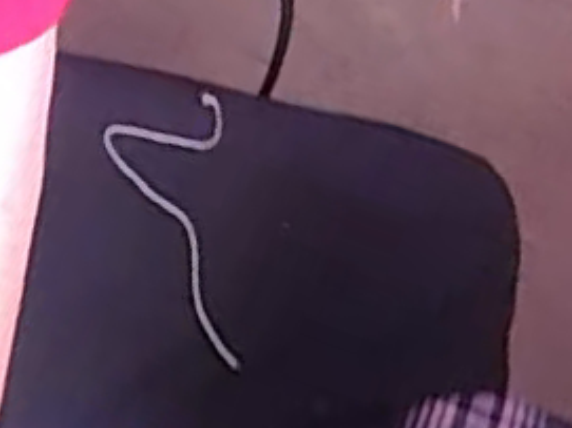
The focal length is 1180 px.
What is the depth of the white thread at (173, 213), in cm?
47.8
